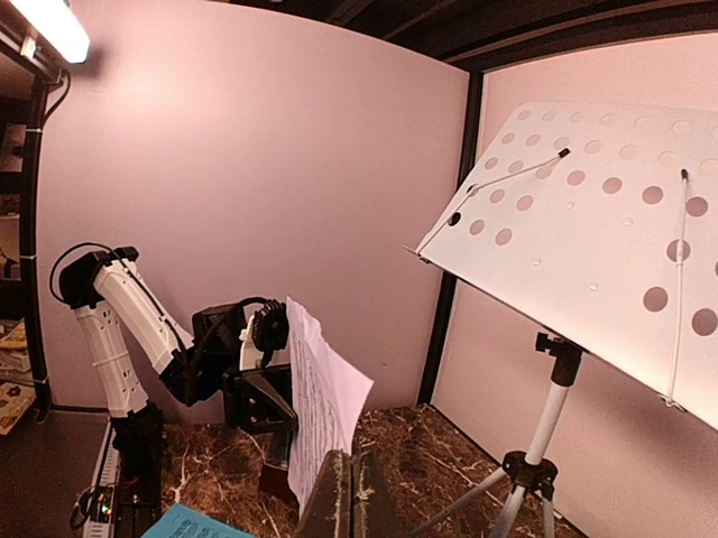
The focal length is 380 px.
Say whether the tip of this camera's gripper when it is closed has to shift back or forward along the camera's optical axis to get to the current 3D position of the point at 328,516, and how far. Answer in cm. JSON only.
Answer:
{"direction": "back", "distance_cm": 3.0}

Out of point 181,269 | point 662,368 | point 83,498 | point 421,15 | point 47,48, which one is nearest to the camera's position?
point 662,368

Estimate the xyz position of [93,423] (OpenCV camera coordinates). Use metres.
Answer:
(-0.563, 0.337, 0.674)

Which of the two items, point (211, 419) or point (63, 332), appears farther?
point (211, 419)

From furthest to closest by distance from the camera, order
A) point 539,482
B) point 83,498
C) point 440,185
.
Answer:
point 440,185 → point 83,498 → point 539,482

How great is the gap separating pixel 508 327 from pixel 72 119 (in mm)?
1042

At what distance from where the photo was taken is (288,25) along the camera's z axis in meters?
0.716

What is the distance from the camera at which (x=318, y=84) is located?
77.6 cm

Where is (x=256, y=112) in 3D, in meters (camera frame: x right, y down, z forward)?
(-0.192, -0.329, 0.740)

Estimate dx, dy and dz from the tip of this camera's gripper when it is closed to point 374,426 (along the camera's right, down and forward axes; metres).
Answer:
(0.062, 0.334, 0.804)

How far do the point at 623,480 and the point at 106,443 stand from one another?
0.999 m

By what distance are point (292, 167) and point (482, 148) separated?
1.608 feet

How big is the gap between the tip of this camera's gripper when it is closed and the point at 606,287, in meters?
0.250

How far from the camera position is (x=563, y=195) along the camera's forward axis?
0.315 meters

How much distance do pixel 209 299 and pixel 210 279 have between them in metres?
0.045

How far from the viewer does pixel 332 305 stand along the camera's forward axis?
0.919 m

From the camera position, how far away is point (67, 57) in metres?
0.483

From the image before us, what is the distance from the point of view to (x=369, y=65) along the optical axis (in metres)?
0.810

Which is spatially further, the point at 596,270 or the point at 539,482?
the point at 539,482

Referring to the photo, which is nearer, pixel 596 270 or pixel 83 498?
pixel 596 270

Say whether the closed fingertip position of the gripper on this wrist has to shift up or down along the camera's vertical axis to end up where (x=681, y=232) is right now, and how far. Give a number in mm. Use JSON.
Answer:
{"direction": "up", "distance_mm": 80}

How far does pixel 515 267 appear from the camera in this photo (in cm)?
32.0

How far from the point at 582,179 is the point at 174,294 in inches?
29.75

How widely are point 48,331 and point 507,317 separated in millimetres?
1035

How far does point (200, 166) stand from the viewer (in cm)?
72.4

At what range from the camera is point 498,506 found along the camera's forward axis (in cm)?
62.5

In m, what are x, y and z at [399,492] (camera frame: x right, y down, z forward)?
(0.100, 0.433, 0.660)
